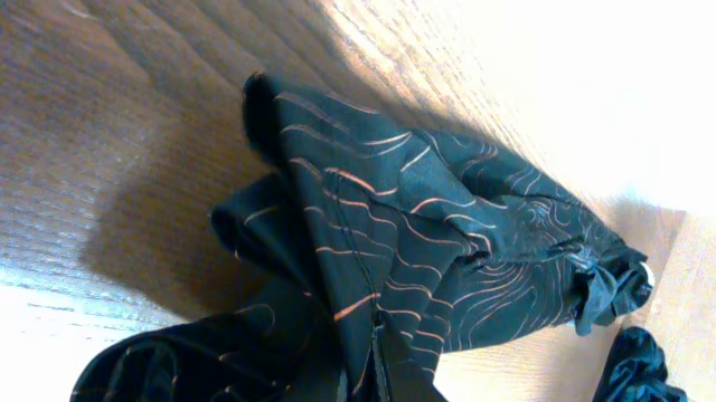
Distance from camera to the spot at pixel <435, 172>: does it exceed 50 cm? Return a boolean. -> false
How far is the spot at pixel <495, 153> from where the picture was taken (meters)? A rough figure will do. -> The camera is 0.26 m from the spot at pixel <495, 153>.
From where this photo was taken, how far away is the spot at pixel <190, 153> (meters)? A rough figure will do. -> It's roughly 0.14 m from the lens.
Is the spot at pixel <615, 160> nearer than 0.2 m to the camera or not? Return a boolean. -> false
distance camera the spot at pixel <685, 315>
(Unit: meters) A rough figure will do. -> Its depth is about 0.81 m.
